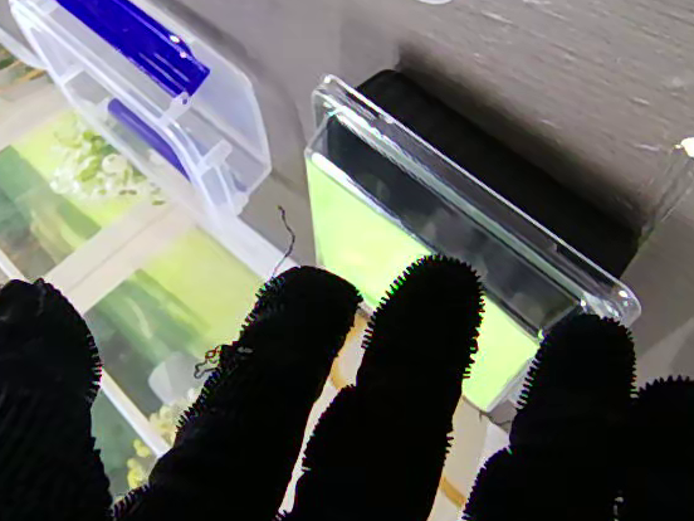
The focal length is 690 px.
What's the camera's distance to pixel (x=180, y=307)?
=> 64.9 centimeters.
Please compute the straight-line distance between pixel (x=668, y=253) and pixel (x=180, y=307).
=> 47.3 centimeters.
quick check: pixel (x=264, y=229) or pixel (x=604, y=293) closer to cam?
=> Pixel (x=604, y=293).
